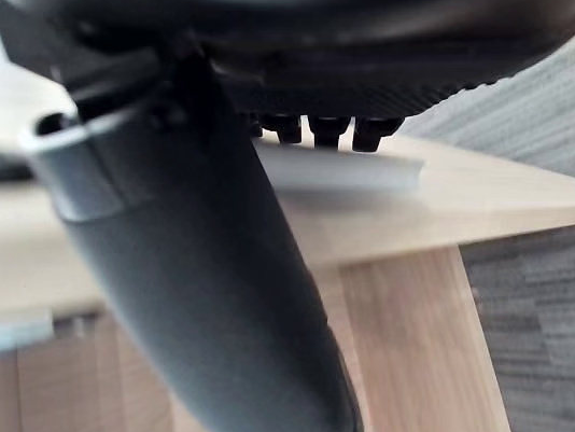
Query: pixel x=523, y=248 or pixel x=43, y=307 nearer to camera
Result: pixel x=43, y=307
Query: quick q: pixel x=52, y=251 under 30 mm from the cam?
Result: No.
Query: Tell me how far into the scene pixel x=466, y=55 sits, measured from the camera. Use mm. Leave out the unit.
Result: 49
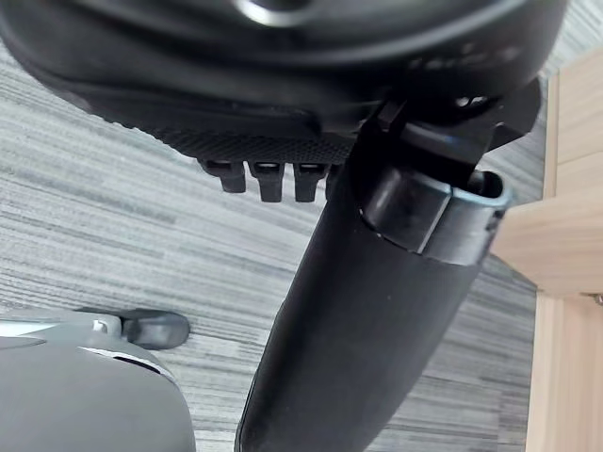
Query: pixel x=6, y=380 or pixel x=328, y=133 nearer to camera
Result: pixel x=328, y=133
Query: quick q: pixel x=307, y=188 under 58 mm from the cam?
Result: No.
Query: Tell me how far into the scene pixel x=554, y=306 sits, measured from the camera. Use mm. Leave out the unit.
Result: 862
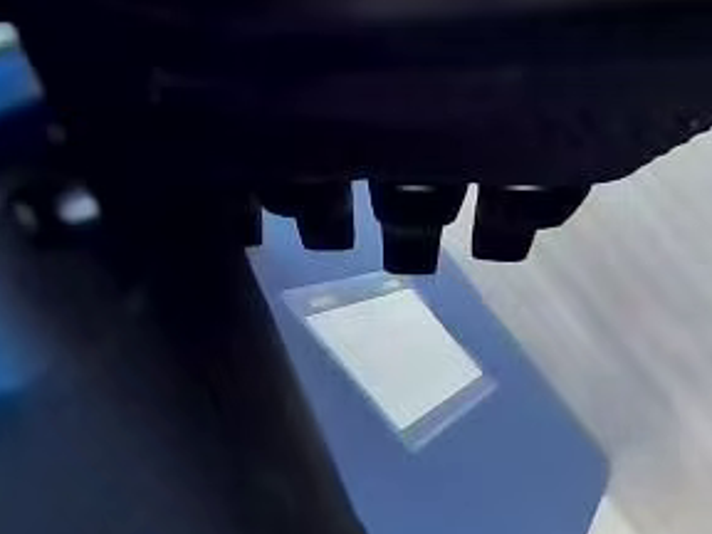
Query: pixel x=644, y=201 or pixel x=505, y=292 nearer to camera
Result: pixel x=644, y=201
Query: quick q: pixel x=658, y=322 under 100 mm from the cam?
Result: No.
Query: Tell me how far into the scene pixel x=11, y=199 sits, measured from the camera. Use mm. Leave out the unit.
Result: 49
